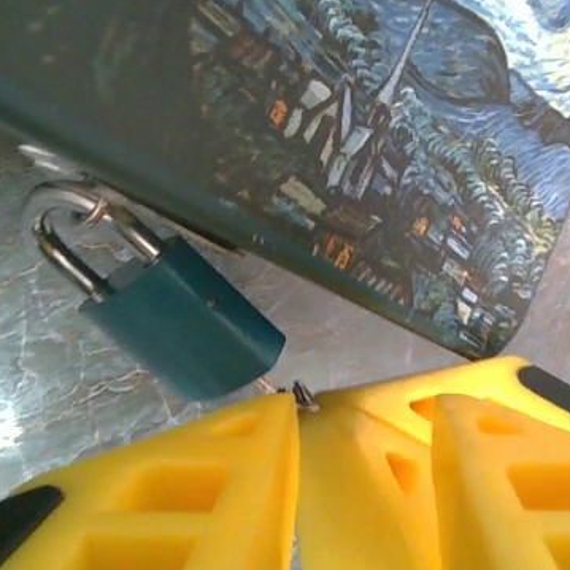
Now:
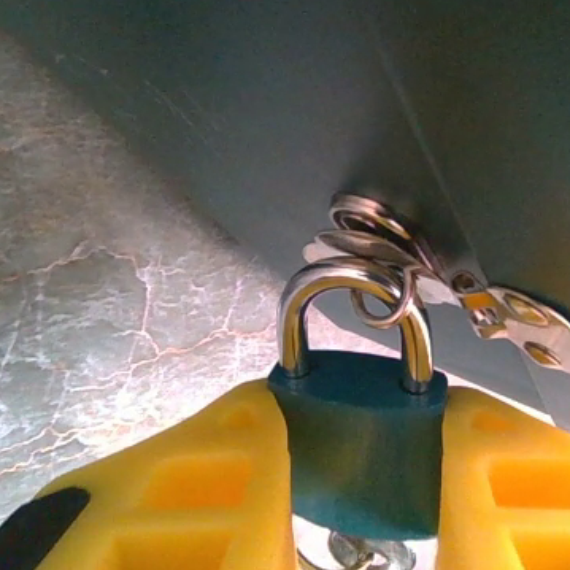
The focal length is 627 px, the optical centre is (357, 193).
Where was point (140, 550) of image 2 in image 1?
on the gripper
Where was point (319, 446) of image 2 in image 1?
moved
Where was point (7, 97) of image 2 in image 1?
out of view
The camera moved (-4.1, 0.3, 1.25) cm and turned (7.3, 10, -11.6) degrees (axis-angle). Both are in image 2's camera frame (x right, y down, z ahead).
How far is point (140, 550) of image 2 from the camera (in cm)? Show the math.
In image 1: it moves with the camera, so can't triangulate
Depth: about 6.0 cm
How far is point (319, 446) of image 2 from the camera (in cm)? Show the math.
In image 1: it moved, so can't triangulate
Depth: about 8.2 cm
